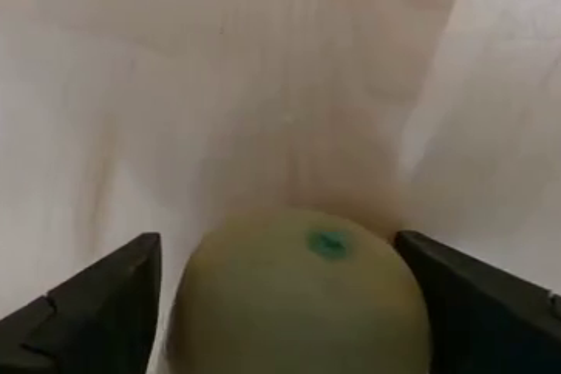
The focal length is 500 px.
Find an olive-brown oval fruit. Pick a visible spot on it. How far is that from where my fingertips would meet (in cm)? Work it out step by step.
Where the fingertips would meet: at (276, 252), depth ≈ 10.9 cm
Olive-brown oval fruit: at (295, 326), depth ≈ 7.9 cm
Ahead = object depth − fingertip depth = 7.9 − 10.9 = -3.0 cm
Right of the fingertips ≈ 0.0 cm
Down from the fingertips ≈ 0.7 cm
Total distance = √(ahead² + right² + down²) = √((-3.0)² + 0.0² + 0.7²) = 3.1 cm
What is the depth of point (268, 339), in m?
0.08
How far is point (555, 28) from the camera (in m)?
0.09
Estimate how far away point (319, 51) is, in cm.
9.7
